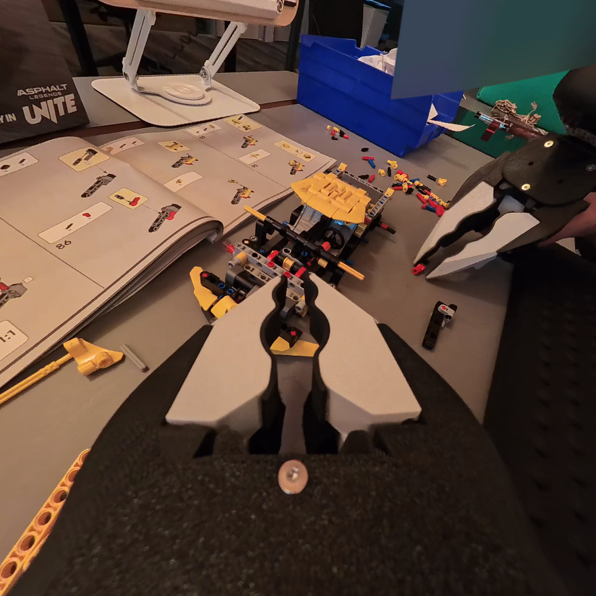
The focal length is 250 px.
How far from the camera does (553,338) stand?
0.779 ft

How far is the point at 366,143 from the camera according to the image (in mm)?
498

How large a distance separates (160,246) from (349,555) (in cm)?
20.8

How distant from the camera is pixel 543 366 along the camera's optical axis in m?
0.214

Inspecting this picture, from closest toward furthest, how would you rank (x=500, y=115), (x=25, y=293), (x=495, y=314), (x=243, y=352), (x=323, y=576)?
(x=323, y=576) < (x=243, y=352) < (x=25, y=293) < (x=495, y=314) < (x=500, y=115)

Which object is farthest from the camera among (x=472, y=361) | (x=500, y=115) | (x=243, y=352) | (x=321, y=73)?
(x=500, y=115)

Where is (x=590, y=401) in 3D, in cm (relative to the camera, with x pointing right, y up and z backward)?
(23.3, -8.2, -20.1)

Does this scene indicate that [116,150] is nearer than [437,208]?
Yes

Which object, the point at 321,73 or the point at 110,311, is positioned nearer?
the point at 110,311

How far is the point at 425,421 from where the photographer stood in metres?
0.063

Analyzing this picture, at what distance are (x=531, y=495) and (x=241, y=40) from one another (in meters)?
5.316

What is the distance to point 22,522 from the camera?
4.53 inches

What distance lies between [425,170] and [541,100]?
1000mm

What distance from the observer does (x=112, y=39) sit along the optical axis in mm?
2107

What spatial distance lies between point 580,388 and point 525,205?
0.164 metres

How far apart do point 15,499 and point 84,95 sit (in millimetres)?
487

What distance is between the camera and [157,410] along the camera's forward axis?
0.065 meters

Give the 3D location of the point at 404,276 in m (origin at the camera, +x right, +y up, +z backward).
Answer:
(0.117, 0.023, -0.279)

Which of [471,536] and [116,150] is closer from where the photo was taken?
[471,536]

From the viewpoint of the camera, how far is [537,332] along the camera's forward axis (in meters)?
0.240

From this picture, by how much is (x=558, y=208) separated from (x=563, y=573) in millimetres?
255

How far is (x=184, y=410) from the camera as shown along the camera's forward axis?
0.066 m

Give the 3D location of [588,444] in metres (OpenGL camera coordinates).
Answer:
(0.204, -0.103, -0.177)
